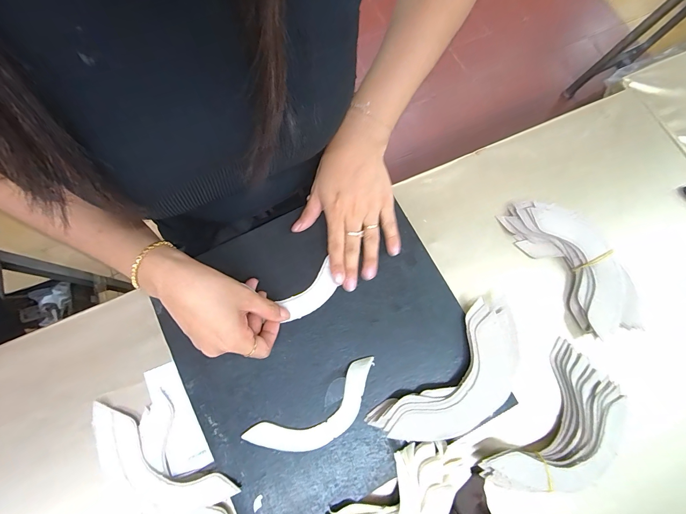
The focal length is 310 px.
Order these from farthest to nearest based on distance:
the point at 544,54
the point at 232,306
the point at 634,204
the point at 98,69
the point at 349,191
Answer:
the point at 544,54 → the point at 634,204 → the point at 349,191 → the point at 232,306 → the point at 98,69

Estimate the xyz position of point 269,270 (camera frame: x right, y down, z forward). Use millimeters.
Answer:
(-86, 16, 368)

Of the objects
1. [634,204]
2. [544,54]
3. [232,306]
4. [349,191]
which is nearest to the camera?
[232,306]

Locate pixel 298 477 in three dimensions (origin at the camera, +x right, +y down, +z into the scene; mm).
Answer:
(-44, 219, 310)

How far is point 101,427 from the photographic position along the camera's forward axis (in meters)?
0.337

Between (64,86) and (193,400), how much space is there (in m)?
0.291

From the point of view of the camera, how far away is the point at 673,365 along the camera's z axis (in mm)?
370

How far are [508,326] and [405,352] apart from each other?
11.4cm

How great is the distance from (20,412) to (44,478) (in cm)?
7.6

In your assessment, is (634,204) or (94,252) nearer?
(94,252)

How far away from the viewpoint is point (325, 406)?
32.6 centimetres

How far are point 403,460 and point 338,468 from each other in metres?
0.066

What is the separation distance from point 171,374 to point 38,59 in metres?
0.311

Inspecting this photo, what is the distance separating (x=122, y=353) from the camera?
1.175 ft

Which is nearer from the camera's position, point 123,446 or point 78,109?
point 78,109

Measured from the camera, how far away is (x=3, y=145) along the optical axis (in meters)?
0.164

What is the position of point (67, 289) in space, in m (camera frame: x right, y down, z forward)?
(-0.760, 0.092, 0.867)

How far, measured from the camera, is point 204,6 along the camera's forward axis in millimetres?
156

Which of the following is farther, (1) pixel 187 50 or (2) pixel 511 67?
(2) pixel 511 67

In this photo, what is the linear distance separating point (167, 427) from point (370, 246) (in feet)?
0.968

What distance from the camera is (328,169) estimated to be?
0.326 m

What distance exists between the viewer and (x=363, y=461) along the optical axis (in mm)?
314

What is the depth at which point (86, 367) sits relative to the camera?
353 mm
